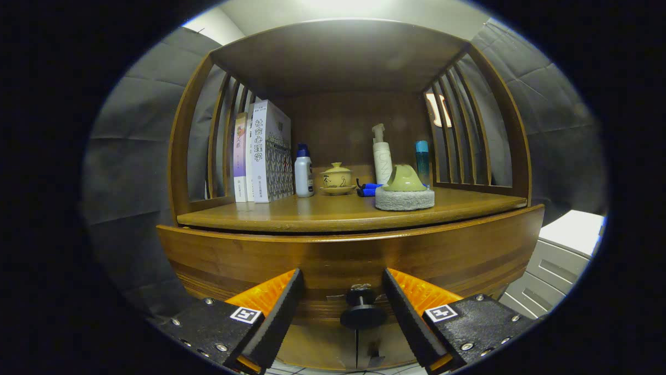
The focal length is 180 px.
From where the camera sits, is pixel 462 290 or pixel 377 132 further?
pixel 377 132

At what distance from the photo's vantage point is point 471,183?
310 millimetres

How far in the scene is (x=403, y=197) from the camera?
0.19 meters

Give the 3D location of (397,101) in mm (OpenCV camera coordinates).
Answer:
(204, -327, 501)

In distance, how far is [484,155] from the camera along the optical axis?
25.3cm

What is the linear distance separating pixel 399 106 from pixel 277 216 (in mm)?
532

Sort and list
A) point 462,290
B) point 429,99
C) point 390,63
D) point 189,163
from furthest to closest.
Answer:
point 189,163 > point 429,99 > point 390,63 > point 462,290

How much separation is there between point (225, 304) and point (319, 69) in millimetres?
524

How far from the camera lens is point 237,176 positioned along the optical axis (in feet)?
1.21

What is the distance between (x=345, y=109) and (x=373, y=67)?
0.609 feet

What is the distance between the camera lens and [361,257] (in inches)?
5.47

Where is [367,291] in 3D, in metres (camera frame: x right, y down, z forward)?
(0.029, 0.102, 0.129)

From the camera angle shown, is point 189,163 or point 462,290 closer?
point 462,290

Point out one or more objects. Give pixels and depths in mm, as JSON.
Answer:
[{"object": "sponge", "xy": [404, 198], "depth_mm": 186}, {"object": "white bottle", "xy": [303, 177], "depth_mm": 403}, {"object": "lidded cup", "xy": [337, 178], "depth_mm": 403}, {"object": "closed drawer", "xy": [348, 259], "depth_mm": 140}]

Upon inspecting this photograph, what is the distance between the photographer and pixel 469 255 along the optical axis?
0.13 metres

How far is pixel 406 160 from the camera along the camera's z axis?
1.688 feet

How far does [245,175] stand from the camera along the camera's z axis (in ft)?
1.19

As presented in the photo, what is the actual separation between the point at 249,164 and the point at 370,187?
265 millimetres
